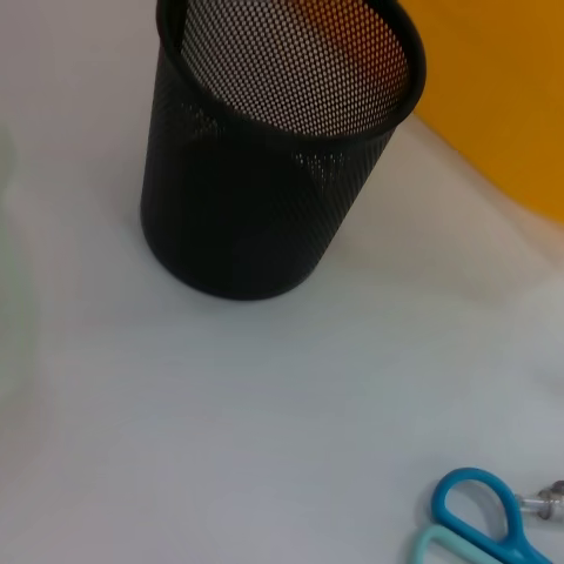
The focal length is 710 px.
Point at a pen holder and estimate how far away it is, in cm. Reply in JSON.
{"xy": [273, 153], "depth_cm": 20.4}
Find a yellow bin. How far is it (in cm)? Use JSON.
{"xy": [555, 106], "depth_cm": 29.5}
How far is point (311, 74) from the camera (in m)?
0.272
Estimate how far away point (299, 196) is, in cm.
22.6
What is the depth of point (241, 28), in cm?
25.5
